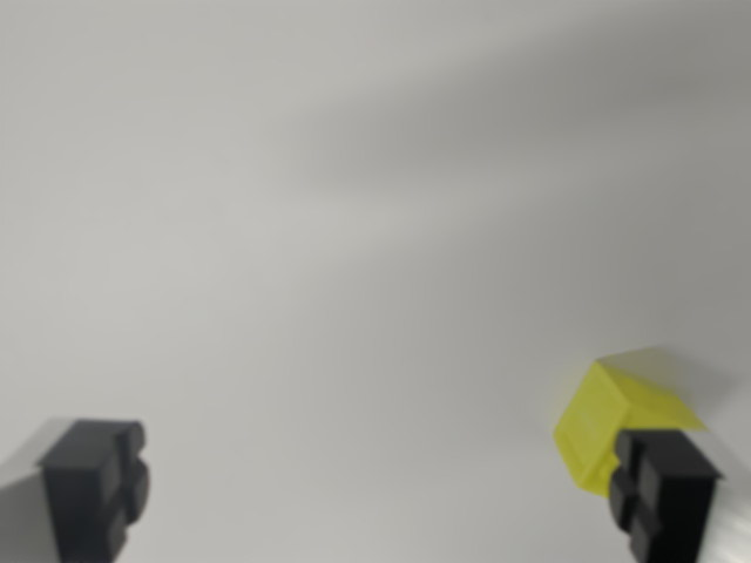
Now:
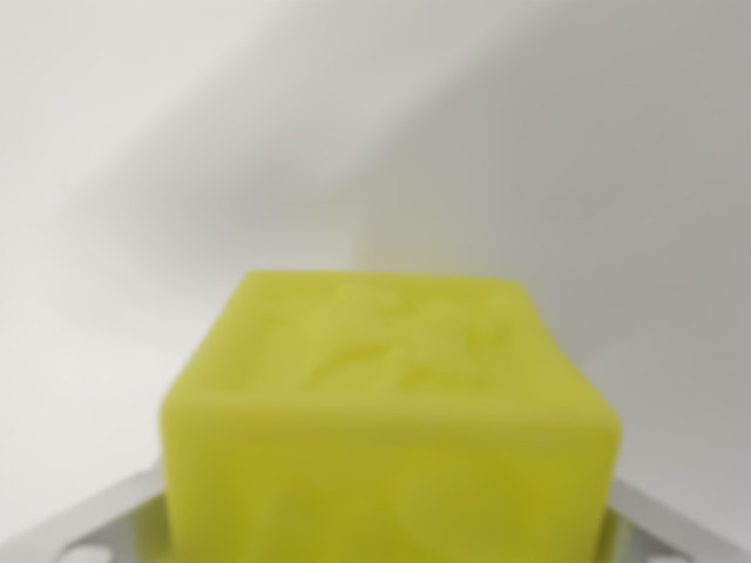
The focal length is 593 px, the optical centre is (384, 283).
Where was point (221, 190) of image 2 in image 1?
[580, 329]
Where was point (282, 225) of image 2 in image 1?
[596, 350]
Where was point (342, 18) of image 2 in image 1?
[658, 290]
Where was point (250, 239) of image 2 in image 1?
[581, 351]
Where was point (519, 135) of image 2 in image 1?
[700, 351]
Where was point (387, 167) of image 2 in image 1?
[647, 344]
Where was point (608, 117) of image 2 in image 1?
[734, 357]
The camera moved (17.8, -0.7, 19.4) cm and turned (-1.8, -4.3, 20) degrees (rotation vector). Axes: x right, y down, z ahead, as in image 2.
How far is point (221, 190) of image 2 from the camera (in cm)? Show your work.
Same point in image 1: (580, 329)
Lens distortion: small
Without the rotation = (580, 329) rotated by (1.8, 4.3, -20) degrees = (631, 232)
Parallax in x = 631 − 221 = 410 px
Pixels from centre = 631 − 384 = 247 px
Depth = (focal length × move right − pixels from centre × move ahead) / parallax = (593 × 17.8 − 247 × 19.4) / 410 = (10555.4 − 4791.8) / 410 = 5763.6 / 410 = 14.1 cm
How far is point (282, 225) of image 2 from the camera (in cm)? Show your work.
Same point in image 1: (596, 350)
Lens distortion: small
Without the rotation = (596, 350) rotated by (1.8, 4.3, -20) degrees = (654, 247)
Parallax in x = 654 − 282 = 372 px
Pixels from centre = 654 − 384 = 270 px
Depth = (focal length × move right − pixels from centre × move ahead) / parallax = (593 × 17.8 − 270 × 19.4) / 372 = (10555.4 − 5238) / 372 = 5317.4 / 372 = 14.3 cm
